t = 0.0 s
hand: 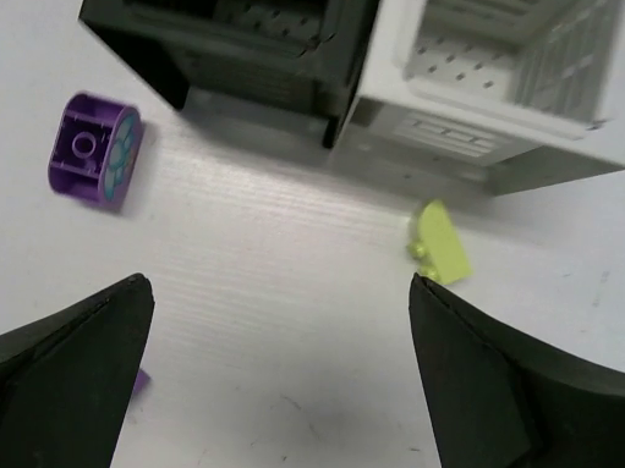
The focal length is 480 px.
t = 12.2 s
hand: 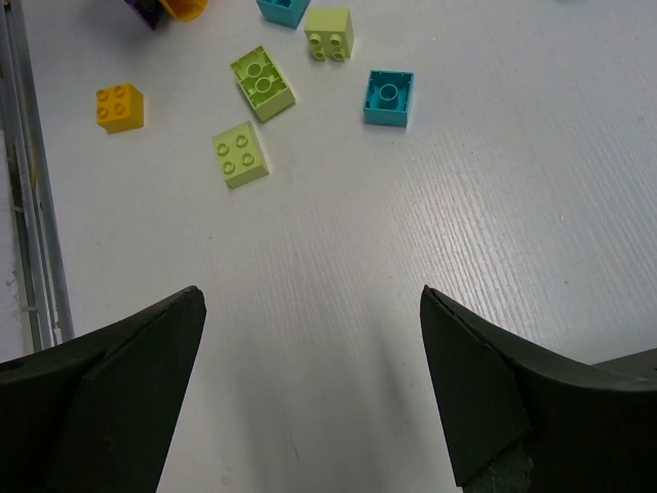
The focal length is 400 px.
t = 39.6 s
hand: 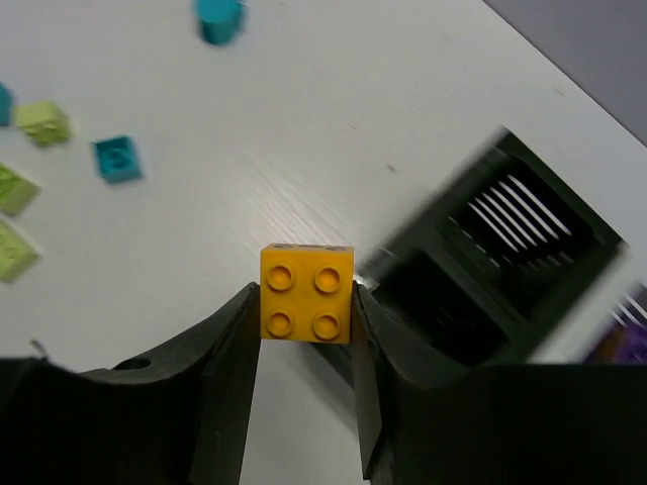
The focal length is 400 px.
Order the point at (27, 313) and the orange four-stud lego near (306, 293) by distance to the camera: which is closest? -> The orange four-stud lego near (306, 293).
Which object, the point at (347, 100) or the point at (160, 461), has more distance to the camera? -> The point at (347, 100).
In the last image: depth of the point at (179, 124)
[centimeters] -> 37 centimetres.
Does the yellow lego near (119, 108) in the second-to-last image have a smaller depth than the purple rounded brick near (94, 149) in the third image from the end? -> Nope.
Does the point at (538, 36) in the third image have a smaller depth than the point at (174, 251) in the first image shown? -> Nope.
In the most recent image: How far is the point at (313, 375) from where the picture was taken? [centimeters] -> 34 centimetres.
